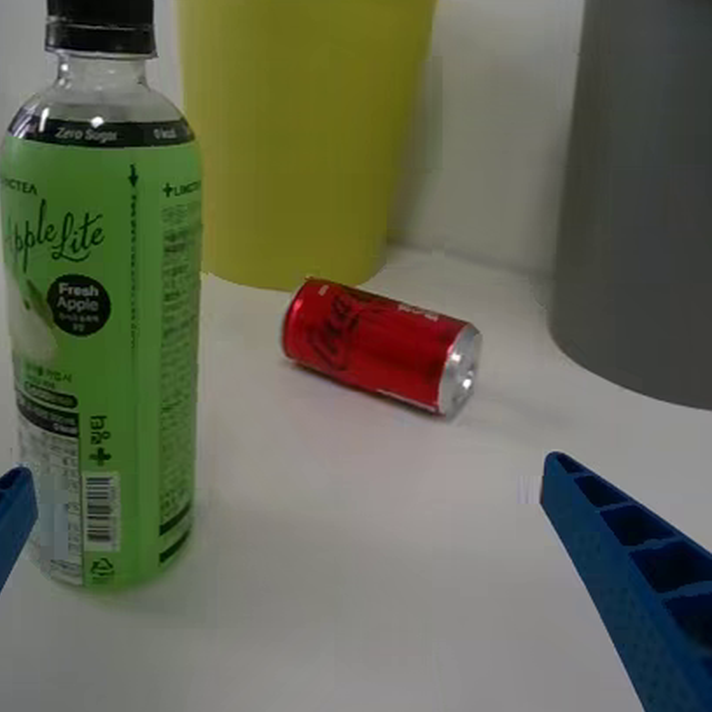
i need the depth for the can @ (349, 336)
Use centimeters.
37.9 cm
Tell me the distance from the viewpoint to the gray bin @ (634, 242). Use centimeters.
39.6 cm
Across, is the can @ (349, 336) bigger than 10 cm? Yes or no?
No
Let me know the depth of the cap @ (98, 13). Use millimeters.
196 mm
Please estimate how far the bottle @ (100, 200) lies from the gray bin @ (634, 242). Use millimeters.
322 mm
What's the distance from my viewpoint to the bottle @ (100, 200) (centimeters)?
20.0 cm
